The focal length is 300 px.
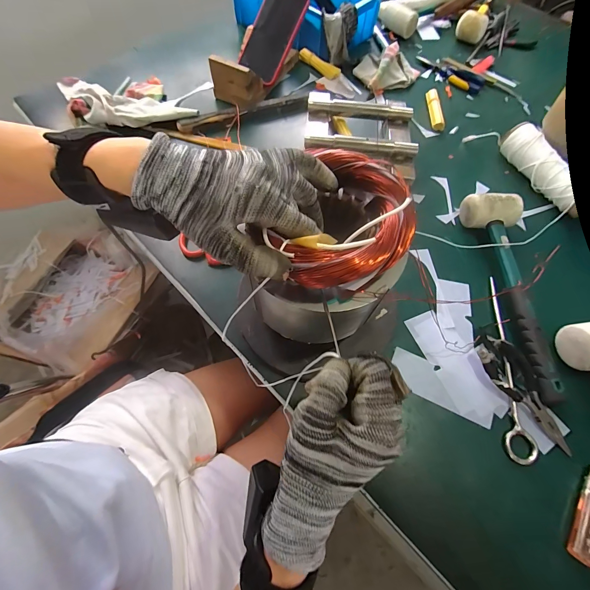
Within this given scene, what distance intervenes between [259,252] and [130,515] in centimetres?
32.7

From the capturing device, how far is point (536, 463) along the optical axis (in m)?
0.31

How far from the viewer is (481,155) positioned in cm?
52.2

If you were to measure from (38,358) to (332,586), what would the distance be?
957 millimetres

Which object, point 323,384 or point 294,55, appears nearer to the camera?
point 323,384

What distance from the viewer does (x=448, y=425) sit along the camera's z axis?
33.0 cm

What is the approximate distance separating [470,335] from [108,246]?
952 mm

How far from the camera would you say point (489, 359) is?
1.117 feet

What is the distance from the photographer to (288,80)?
60.2cm

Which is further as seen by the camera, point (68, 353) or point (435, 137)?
point (68, 353)

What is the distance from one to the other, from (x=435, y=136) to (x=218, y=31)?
0.53 meters

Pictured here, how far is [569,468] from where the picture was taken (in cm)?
30.8

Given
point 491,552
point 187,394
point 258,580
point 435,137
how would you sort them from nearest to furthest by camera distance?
point 258,580 → point 491,552 → point 187,394 → point 435,137

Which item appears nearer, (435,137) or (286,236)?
(286,236)

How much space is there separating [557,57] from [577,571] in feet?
3.11

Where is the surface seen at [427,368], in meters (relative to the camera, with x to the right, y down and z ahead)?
(0.157, 0.087, 0.356)

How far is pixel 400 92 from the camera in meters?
0.61

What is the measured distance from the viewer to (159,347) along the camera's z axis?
1.05 m

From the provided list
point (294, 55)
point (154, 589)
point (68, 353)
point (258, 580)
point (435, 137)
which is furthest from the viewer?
point (68, 353)

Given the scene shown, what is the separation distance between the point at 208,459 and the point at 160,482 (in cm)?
9.2

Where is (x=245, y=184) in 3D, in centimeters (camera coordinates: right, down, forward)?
(-3.2, -7.2, 19.6)

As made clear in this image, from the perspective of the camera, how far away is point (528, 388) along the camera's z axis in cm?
33.4

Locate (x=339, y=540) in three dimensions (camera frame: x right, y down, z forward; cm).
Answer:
(11.8, 65.8, 80.7)
